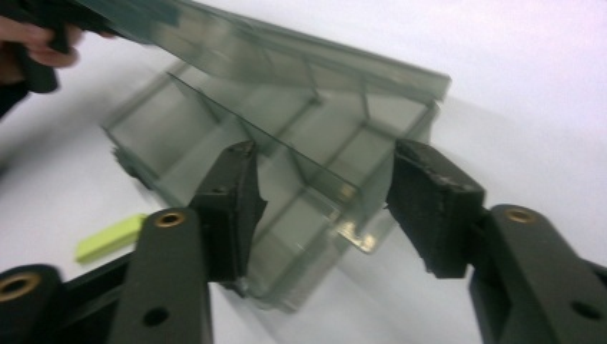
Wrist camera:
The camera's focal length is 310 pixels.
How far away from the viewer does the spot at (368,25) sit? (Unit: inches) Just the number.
10.9
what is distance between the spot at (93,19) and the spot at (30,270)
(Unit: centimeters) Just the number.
22.1
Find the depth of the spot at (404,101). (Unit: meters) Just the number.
0.193
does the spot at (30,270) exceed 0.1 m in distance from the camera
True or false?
False.
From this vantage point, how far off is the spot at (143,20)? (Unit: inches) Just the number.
8.3
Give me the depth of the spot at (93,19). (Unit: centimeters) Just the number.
21.6
